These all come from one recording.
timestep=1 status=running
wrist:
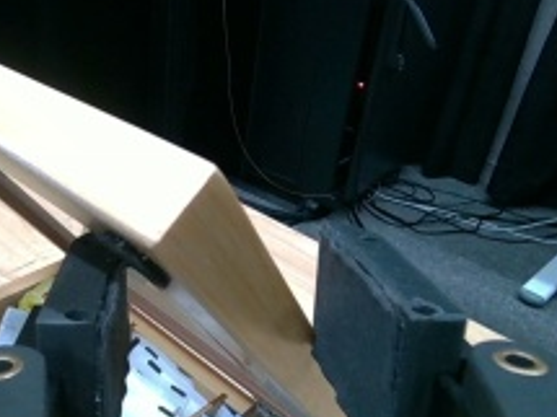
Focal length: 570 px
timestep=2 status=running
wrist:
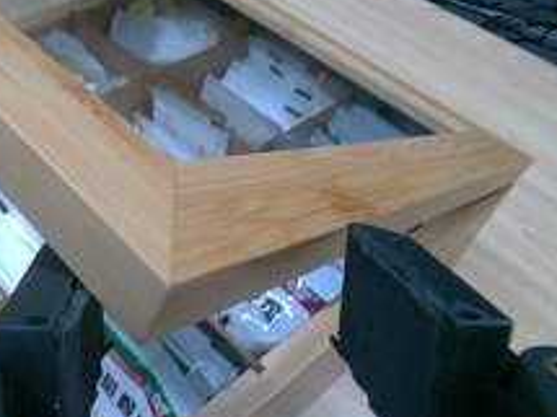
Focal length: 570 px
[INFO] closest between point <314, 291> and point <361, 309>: point <361, 309>
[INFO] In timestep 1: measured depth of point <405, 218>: 203 cm
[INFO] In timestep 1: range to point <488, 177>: 221 cm
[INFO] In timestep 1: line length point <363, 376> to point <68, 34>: 131 cm
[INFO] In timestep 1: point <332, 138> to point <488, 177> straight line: 77 cm
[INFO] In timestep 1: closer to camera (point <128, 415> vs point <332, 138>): point <128, 415>
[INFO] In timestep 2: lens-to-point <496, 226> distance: 35 cm
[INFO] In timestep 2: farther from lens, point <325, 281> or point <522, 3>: point <522, 3>
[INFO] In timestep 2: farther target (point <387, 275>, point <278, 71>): point <278, 71>
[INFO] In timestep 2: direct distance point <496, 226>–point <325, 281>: 18 cm
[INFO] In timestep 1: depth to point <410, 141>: 211 cm
